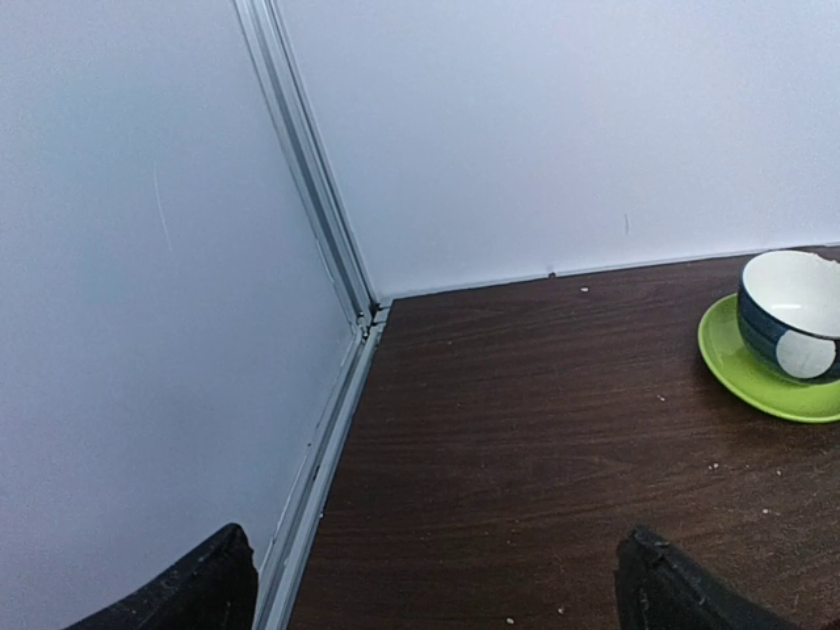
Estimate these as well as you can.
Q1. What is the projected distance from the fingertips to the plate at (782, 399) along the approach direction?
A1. 12.9 centimeters

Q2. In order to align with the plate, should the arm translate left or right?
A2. Right

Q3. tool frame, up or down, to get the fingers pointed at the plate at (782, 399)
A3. Down

